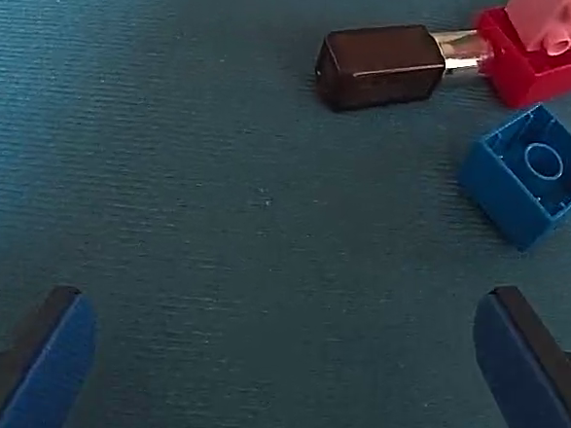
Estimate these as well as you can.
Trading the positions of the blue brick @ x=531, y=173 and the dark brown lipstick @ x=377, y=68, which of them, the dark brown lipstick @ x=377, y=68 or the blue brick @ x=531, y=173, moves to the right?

the dark brown lipstick

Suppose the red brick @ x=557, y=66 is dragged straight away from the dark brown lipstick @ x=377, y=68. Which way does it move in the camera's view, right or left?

right

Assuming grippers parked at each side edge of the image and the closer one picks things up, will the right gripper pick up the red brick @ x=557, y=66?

yes

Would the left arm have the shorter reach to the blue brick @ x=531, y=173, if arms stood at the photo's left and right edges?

no

